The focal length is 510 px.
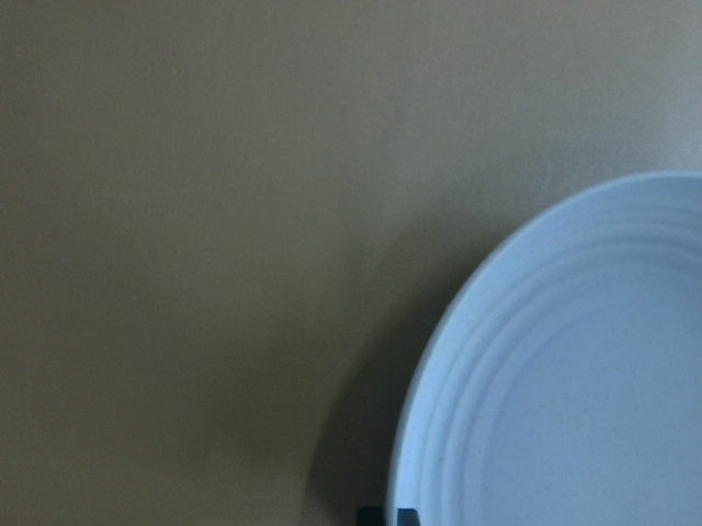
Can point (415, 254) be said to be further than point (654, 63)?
No

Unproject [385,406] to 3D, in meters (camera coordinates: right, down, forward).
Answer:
(0.011, 0.046, 0.169)

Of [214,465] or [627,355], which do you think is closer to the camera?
[214,465]

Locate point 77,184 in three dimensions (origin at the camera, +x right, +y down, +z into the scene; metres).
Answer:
(-0.077, -0.023, 0.143)

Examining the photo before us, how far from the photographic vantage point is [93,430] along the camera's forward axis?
142 mm

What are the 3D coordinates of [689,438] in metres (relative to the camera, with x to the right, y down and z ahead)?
(0.134, 0.069, 0.202)

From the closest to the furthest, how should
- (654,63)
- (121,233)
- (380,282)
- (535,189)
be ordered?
(121,233) < (380,282) < (535,189) < (654,63)

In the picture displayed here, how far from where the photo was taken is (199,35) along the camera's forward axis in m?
0.156

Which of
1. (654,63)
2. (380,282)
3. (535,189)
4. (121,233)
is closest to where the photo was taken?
(121,233)

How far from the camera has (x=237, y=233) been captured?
0.157 m

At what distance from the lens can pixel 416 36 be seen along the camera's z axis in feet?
0.589

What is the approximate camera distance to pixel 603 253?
0.600ft

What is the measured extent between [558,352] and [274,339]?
0.335 feet

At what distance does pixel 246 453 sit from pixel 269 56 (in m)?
0.124

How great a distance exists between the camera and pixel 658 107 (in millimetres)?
214

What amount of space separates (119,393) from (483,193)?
0.136m

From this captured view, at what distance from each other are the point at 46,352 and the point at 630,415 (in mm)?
200

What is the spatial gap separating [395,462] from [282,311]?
59mm

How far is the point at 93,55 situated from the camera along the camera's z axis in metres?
0.147

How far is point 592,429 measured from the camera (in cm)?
18.8

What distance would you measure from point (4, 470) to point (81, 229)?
67mm

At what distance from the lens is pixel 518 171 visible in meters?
0.190

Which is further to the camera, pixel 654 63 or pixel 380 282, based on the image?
pixel 654 63
